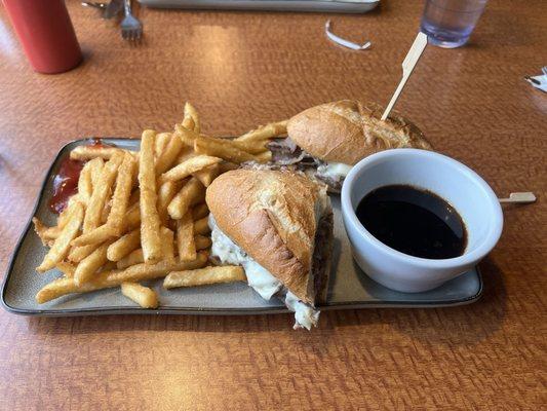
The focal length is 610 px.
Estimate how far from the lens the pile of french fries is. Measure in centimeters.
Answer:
35.6
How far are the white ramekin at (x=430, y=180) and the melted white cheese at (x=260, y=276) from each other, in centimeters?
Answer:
12.0
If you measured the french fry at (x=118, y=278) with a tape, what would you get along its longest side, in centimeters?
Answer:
10.0
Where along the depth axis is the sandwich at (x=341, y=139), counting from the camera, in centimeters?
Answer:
39.0
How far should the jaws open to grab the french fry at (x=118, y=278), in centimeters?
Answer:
0.8
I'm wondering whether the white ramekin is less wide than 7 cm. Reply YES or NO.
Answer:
NO.
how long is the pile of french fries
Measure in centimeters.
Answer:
18.4
